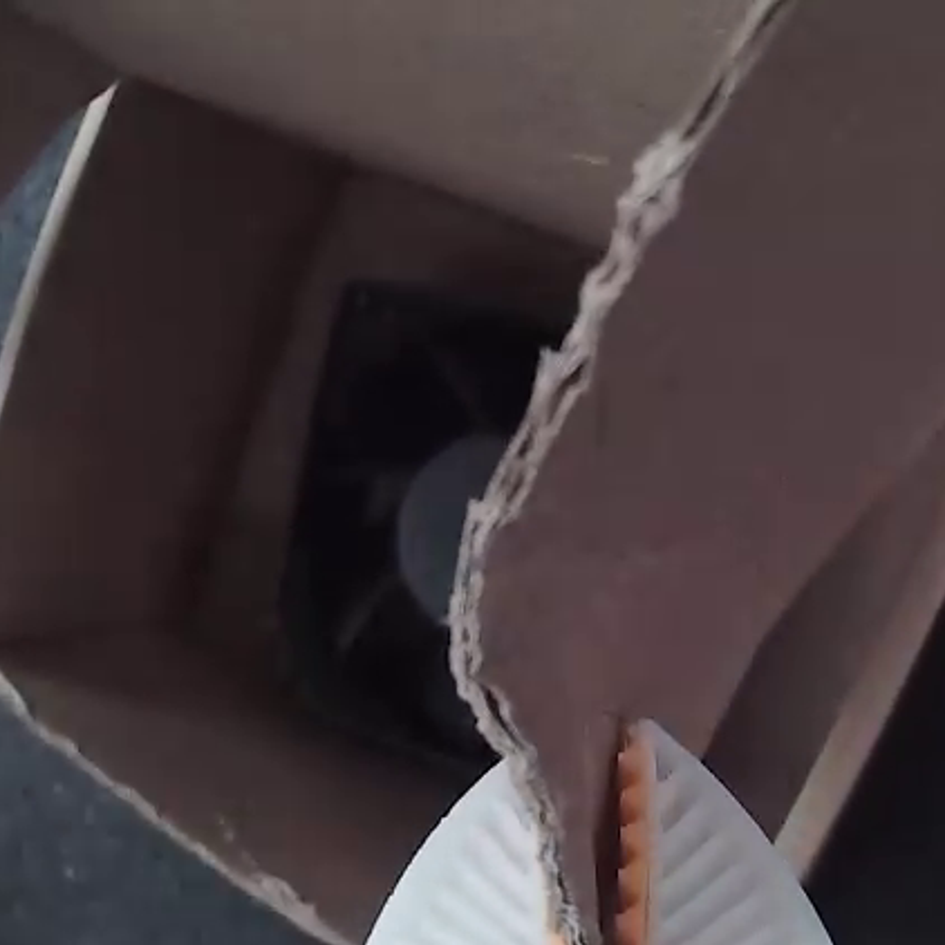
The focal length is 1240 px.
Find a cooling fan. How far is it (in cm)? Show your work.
Location: (397, 540)
Endpoints: (375, 740), (444, 293)
Apparent size = √((444 - 375)² + (740 - 293)²) = 452 px
Real size ≈ 9.7 cm
Depth = focal length × real size / apparent size = 1240 × 9.7 / 452 = 26.6 cm
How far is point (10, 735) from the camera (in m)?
0.340
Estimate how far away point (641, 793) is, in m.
0.129
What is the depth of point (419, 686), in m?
0.261
